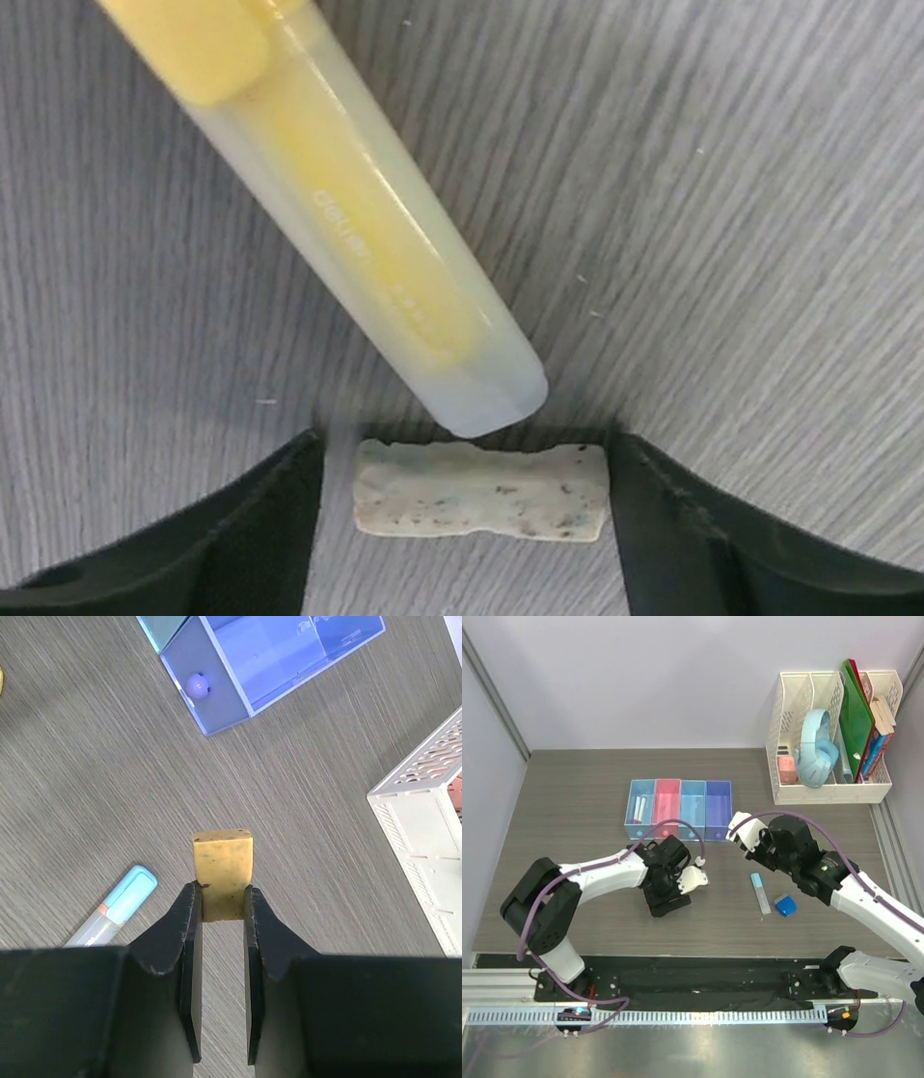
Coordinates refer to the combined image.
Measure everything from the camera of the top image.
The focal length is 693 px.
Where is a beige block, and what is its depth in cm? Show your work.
Pixel: (480, 488)
Endpoints: (353, 488), (607, 494)
Apparent span = √((607 − 353)² + (494 − 488)²) = 254 px
Physical span ≈ 5.4 cm
Depth = focal length × physical span / apparent span = 693 × 5.4 / 254 = 14.7 cm
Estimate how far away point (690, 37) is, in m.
0.100
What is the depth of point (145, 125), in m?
0.108
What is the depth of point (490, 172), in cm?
11.3
